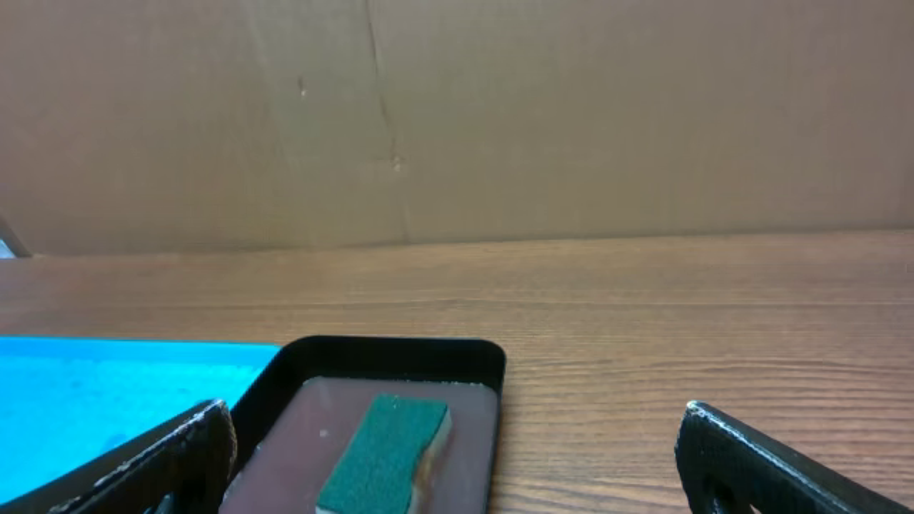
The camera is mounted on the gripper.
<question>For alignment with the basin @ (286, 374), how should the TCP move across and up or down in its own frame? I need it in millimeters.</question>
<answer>Go 138 mm left and 176 mm down.</answer>
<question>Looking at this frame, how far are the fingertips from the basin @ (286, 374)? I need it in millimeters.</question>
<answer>Distance is 322 mm.</answer>
